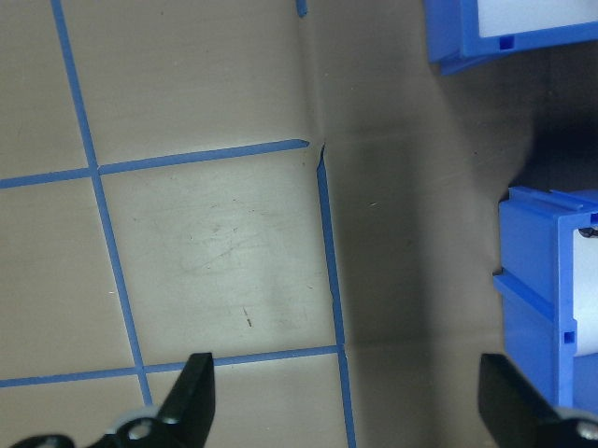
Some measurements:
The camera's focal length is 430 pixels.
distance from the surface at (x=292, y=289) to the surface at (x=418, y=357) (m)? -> Looks like 0.170 m.
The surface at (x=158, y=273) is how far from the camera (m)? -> It's roughly 0.494 m from the lens.
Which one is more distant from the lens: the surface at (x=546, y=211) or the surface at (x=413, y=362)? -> The more distant is the surface at (x=413, y=362).
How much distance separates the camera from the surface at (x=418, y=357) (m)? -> It's roughly 0.511 m from the lens.
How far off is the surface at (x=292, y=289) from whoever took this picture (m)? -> 0.495 m.
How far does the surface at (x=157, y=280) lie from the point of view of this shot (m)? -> Approximately 0.497 m.
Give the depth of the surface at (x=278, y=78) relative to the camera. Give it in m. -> Its depth is about 0.444 m.
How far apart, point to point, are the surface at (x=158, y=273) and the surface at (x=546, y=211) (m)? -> Straight line: 0.402 m.
